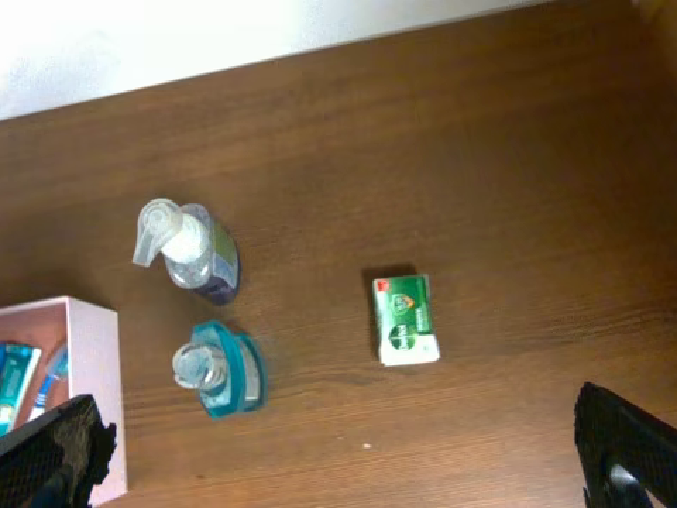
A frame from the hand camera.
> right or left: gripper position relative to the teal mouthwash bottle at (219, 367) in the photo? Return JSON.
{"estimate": "right"}
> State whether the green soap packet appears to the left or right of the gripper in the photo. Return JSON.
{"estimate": "right"}
